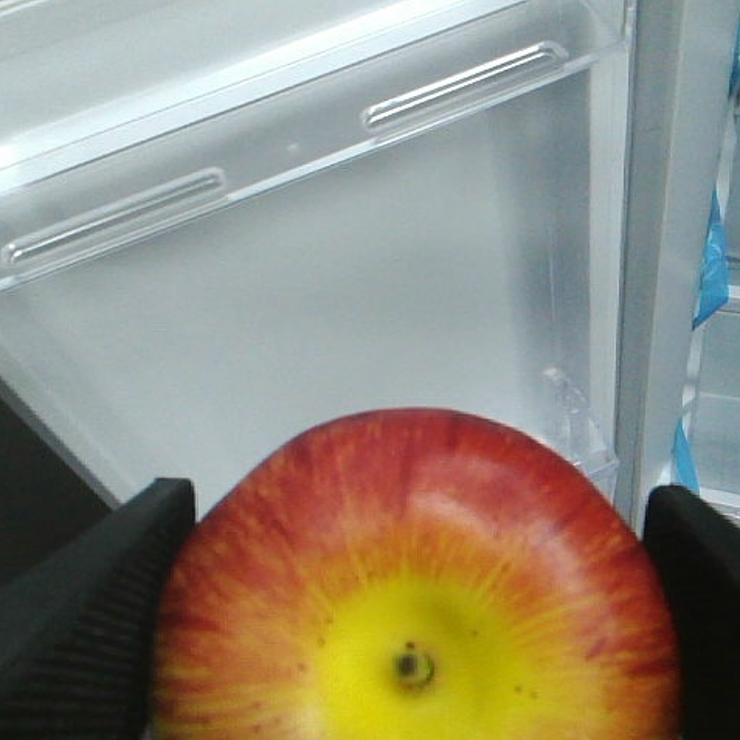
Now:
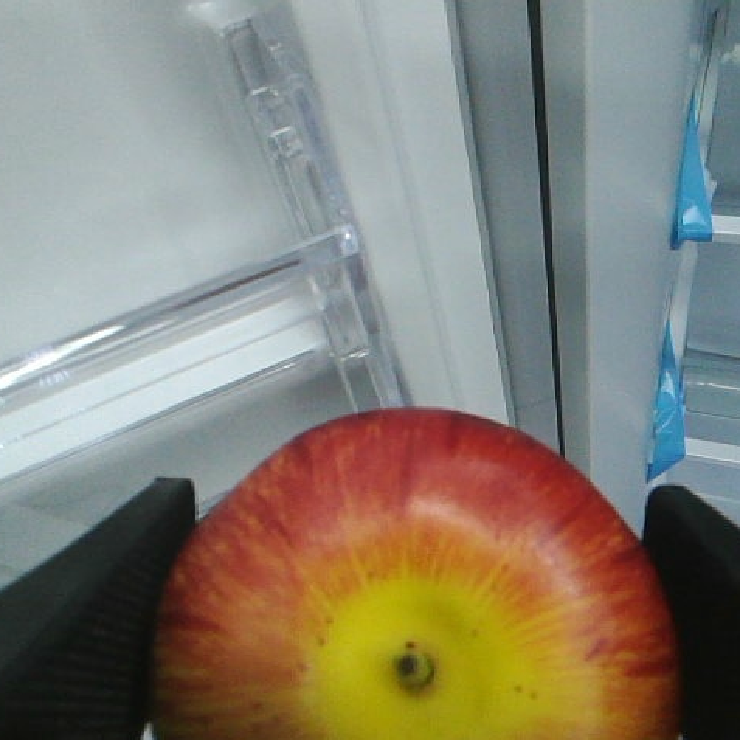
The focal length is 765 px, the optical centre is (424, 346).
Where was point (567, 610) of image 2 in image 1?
moved
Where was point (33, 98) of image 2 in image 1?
out of view
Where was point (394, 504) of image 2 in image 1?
moved
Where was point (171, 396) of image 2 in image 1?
[432, 30]
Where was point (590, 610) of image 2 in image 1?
moved
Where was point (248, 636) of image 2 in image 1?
moved
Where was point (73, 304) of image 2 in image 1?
out of view
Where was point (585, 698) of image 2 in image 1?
moved
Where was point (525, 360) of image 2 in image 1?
[642, 93]
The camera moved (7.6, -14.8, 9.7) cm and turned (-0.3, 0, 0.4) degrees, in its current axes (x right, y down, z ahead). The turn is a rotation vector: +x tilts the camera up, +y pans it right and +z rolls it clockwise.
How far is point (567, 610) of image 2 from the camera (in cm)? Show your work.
Match in image 1: it moved, so can't triangulate
Depth ≈ 9.2 cm
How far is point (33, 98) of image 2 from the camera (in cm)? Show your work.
Match in image 1: out of view, so can't triangulate
Depth ≈ 18.3 cm
